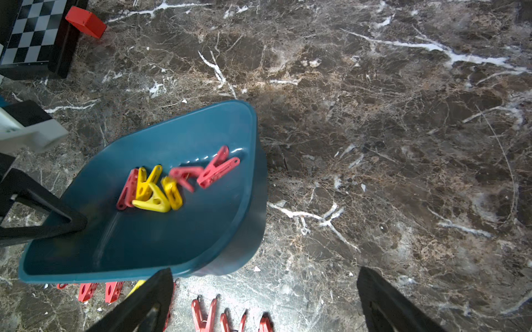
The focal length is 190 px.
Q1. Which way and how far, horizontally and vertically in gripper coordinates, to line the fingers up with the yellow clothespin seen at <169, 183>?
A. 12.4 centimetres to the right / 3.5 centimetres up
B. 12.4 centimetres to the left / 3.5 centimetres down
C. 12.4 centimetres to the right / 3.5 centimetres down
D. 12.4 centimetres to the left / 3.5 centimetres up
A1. B

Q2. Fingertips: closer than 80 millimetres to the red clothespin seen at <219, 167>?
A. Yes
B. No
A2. B

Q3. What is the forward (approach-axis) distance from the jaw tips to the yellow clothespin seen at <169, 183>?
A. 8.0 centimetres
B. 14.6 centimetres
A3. B

